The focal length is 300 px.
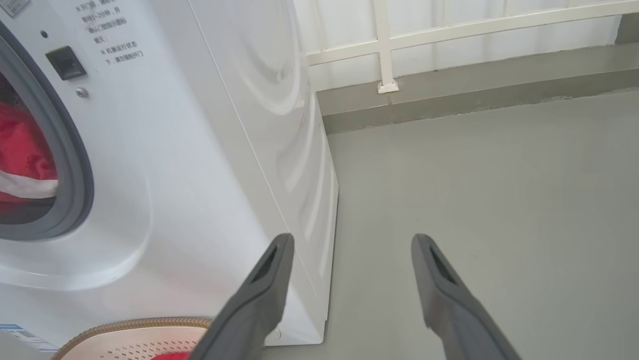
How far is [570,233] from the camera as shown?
51.6 cm

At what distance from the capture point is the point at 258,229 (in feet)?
0.994

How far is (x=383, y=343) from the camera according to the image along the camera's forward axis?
1.449 feet

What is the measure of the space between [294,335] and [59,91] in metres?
0.392

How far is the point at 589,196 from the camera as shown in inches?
22.68

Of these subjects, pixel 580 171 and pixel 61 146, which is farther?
pixel 580 171

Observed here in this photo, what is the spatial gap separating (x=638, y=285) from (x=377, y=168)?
603 mm

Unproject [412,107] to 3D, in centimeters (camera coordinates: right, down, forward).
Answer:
(31.1, -24.1, 101.2)

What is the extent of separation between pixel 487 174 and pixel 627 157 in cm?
32.2

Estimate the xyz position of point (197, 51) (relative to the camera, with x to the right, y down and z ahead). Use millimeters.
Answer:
(-91, -95, 243)

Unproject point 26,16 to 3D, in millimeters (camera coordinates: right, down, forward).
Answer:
(-204, -115, 226)

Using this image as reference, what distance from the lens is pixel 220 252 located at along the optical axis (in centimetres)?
32.7

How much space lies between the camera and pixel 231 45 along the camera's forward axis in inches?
11.83

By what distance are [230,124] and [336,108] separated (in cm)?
86.5

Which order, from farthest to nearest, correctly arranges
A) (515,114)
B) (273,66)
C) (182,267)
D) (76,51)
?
(515,114) → (273,66) → (182,267) → (76,51)

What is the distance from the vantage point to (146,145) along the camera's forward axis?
0.846 ft

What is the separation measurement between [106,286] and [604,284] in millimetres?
742

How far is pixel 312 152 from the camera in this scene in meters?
0.563

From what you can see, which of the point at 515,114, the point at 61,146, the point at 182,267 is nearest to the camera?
the point at 61,146

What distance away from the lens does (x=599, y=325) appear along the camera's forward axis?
373mm

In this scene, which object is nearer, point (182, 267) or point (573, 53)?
point (182, 267)

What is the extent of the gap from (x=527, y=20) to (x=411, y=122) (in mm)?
489

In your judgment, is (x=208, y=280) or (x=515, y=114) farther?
(x=515, y=114)
